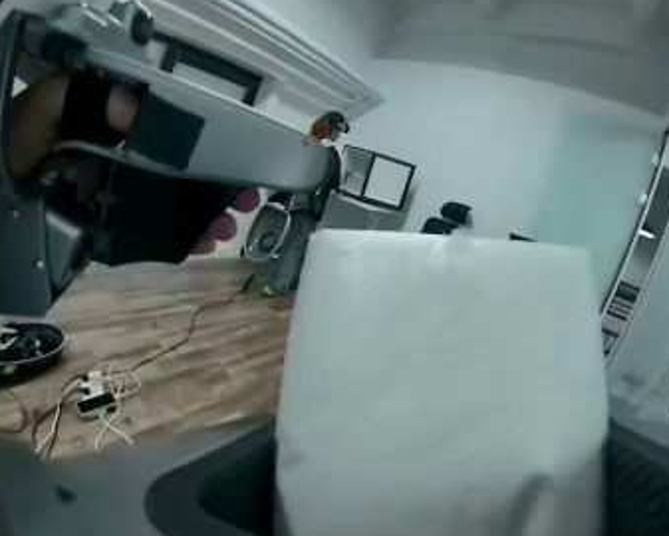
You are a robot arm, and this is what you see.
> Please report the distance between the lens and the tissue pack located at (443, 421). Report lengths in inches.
Around 2.7 in
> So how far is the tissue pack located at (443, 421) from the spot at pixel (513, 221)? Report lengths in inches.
Around 107.1 in
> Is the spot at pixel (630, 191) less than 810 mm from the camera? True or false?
False
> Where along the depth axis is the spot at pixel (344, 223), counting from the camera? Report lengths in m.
Around 3.564 m
